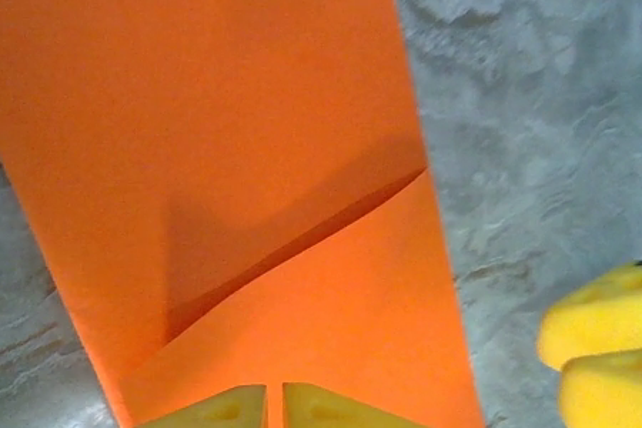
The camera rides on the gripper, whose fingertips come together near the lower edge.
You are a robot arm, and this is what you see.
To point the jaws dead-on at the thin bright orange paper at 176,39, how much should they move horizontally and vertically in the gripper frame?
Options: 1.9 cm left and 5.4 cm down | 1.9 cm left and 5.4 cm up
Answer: 1.9 cm left and 5.4 cm up
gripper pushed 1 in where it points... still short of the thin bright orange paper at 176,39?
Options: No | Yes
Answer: Yes
